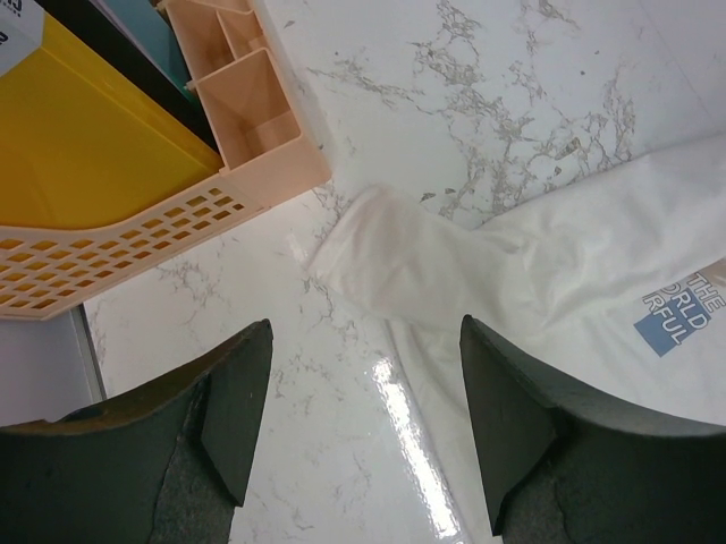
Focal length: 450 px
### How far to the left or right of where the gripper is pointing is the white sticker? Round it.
Left by 15 cm

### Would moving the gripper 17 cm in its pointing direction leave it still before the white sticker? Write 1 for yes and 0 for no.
0

